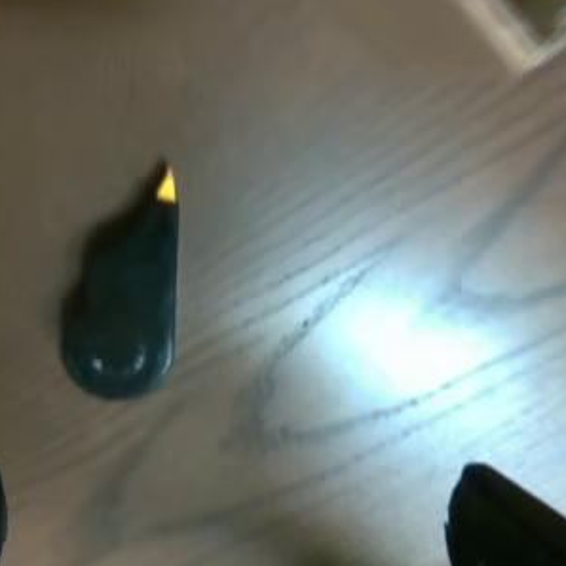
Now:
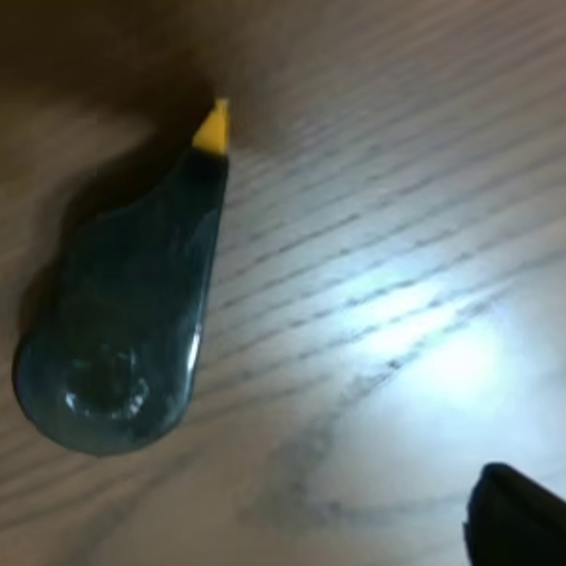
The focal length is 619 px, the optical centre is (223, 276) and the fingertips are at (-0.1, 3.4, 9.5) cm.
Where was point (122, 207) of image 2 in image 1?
[117, 240]
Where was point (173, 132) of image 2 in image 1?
[144, 190]
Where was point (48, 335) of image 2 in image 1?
[80, 327]
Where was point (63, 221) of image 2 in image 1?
[82, 253]
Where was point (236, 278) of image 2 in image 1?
[194, 278]
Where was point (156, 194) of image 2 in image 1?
[137, 230]
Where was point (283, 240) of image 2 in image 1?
[221, 250]
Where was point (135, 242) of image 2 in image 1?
[128, 261]
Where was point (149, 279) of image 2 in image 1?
[139, 285]
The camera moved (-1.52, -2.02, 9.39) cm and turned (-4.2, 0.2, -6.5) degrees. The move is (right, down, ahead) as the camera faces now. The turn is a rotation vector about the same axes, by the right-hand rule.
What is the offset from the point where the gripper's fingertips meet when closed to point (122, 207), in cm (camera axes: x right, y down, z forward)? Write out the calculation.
In image 1: (117, 240)
Lens distortion: small
Without the rotation = (117, 240) rotated by (4.2, -0.2, 6.5) degrees = (121, 182)
Parallax in y = 182 - 207 = -25 px
Pixels from centre = 182 - 276 = -94 px
Depth = (focal length * move down - pixels from centre * move ahead) / parallax = (619 * (-2.02) - (-94) * 9.39) / (-25) = (-1250.38 - (-882.66)) / (-25) = -367.72 / (-25) = 14.7 cm
Right of the camera = (x - centre x) * depth / focal length = (122 - 223) * 14.7 / 619 = -2.4 cm
Down from the camera = (y - centre y) * depth / focal length = (207 - 276) * 14.7 / 619 = -1.6 cm
Offset = (right, down, depth) - fingertips = (-2.4, -1.6, 14.7) - (-0.1, 3.4, 9.5) = (-2.3, -5.0, 5.2) cm
Between the fingers? no
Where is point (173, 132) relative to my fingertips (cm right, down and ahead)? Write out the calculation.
In image 1: (144, 190)
Lens distortion: small
Without the rotation = (144, 190) rotated by (4.2, -0.2, 6.5) degrees = (154, 135)
Parallax in x = 154 - 173 = -19 px
Pixels from centre = 154 - 223 = -69 px
Depth = (focal length * move right - pixels from centre * move ahead) / parallax = (619 * (-1.52) - (-69) * 9.39) / (-19) = (-940.88 - (-647.91)) / (-19) = -292.97 / (-19) = 15.4 cm
Right of the camera = (x - centre x) * depth / focal length = (173 - 223) * 15.4 / 619 = -1.2 cm
Down from the camera = (y - centre y) * depth / focal length = (132 - 276) * 15.4 / 619 = -3.6 cm
Offset = (right, down, depth) - fingertips = (-1.2, -3.6, 15.4) - (-0.1, 3.4, 9.5) = (-1.1, -7.0, 5.9) cm
Between the fingers? no
